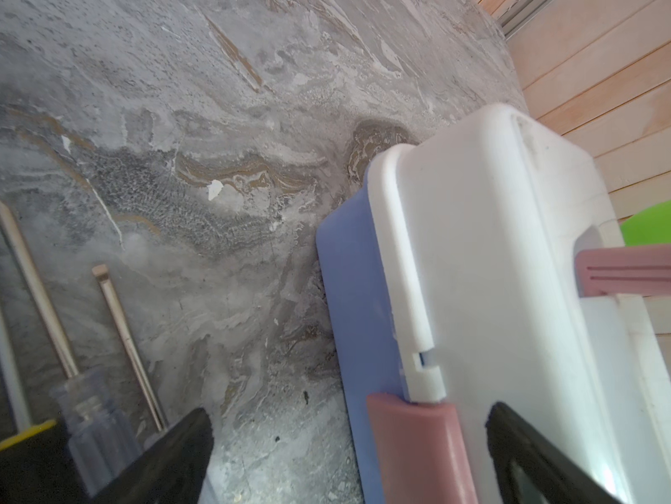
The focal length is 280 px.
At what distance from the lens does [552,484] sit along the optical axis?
6.1 cm

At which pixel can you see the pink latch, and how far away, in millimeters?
(411, 444), 110 millimeters

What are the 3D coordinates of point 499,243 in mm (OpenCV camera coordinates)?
(56, -2, 93)

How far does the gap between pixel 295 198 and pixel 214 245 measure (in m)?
0.061

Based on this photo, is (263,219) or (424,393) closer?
(424,393)

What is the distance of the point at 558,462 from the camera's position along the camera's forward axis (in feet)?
0.207

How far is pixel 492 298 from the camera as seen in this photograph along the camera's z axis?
9.4 cm

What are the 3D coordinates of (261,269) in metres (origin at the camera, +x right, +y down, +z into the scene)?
(-0.043, 0.010, 0.170)

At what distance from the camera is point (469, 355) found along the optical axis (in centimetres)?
9.9

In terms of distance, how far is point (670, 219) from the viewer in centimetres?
35.6

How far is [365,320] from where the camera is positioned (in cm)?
14.5

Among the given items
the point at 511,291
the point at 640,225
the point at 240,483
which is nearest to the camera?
the point at 511,291

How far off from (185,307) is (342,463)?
124mm

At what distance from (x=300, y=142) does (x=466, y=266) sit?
15.4cm

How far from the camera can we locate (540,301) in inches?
3.37

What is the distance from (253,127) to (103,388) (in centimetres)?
15.3

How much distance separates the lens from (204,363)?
14.2 centimetres

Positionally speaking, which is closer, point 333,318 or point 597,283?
point 597,283
